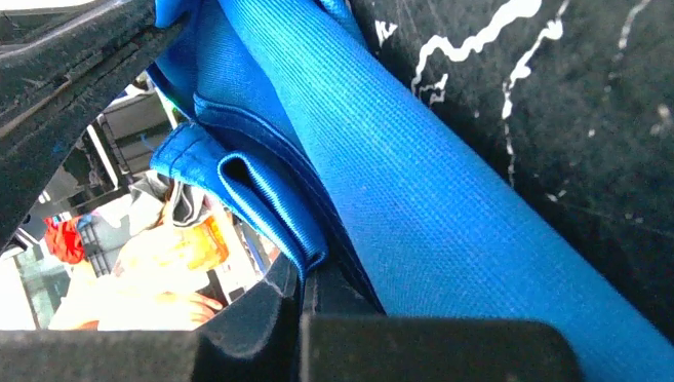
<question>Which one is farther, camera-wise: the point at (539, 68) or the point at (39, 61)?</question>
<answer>The point at (39, 61).</answer>
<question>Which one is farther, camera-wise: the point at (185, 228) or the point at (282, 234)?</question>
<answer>The point at (185, 228).</answer>
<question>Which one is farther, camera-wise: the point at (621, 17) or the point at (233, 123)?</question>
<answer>The point at (233, 123).</answer>
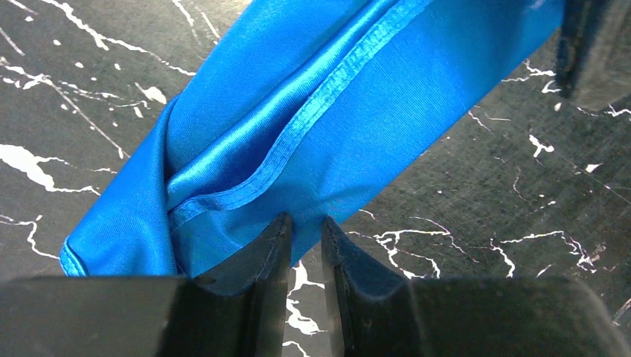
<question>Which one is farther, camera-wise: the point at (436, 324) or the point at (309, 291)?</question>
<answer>The point at (309, 291).</answer>
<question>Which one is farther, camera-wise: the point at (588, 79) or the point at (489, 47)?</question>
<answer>The point at (489, 47).</answer>
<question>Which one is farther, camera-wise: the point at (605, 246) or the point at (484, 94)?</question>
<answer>The point at (605, 246).</answer>
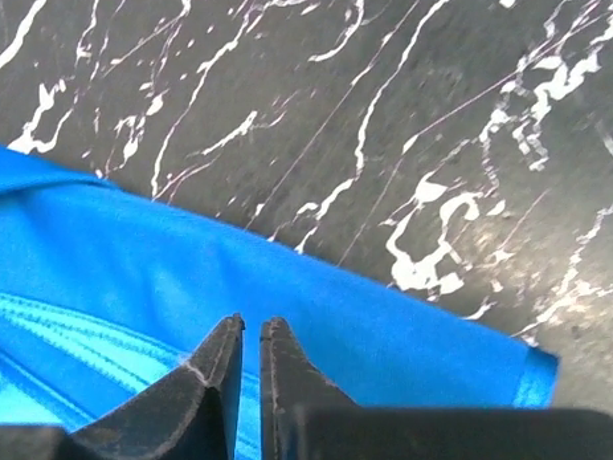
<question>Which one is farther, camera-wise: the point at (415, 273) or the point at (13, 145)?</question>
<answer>The point at (13, 145).</answer>
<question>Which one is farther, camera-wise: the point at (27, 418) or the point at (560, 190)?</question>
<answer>The point at (27, 418).</answer>
